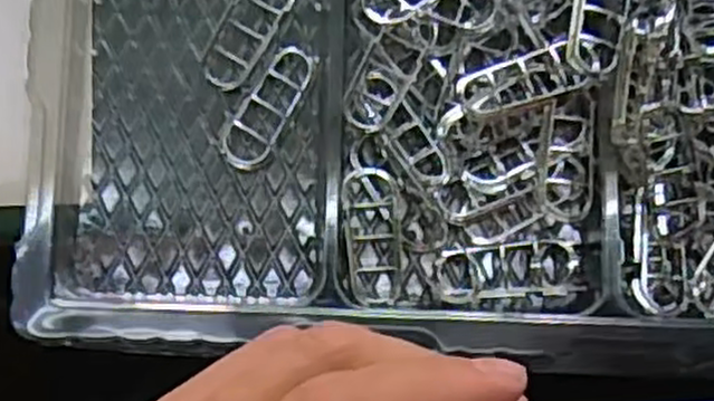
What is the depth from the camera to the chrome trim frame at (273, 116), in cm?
34.3
